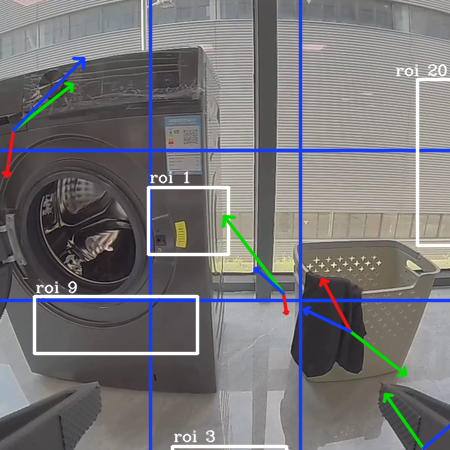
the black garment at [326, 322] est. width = 0.17 m
